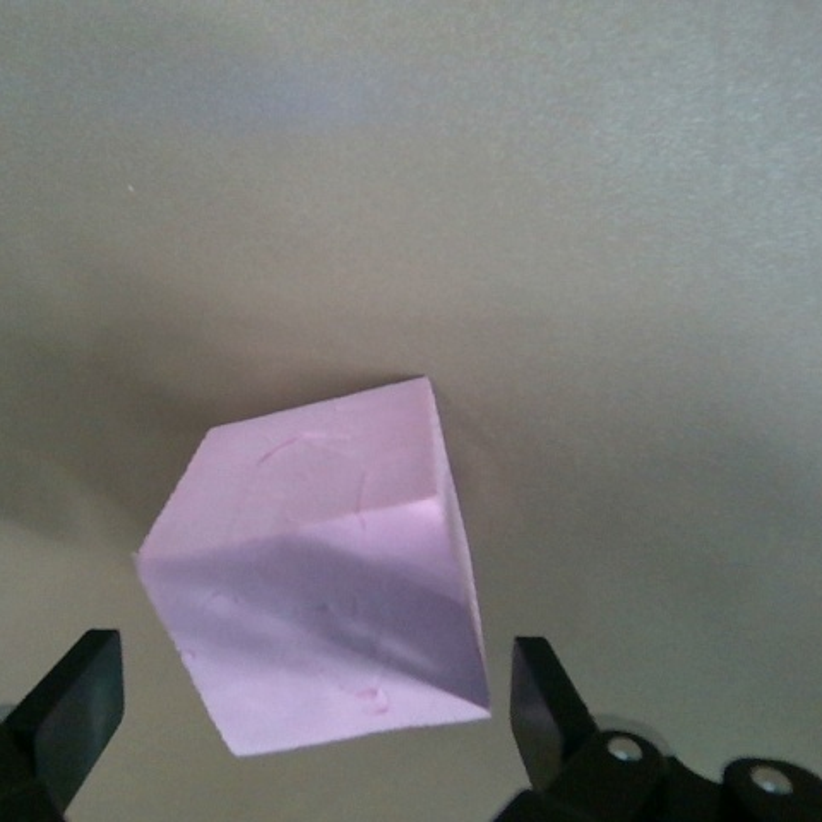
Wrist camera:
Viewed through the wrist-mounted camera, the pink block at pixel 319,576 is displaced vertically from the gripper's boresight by 0.04 metres up.
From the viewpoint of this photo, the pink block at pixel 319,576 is 0.12 metres away.
